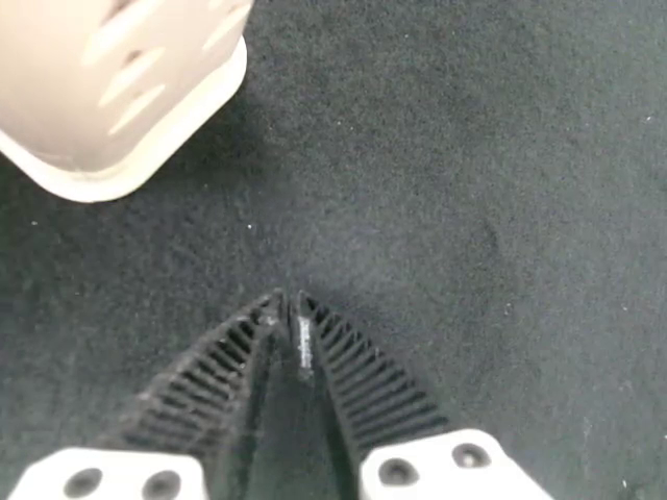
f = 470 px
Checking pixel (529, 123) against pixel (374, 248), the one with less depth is pixel (374, 248).
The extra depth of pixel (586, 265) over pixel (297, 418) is 1.9in.
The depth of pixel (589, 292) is 7.3in.
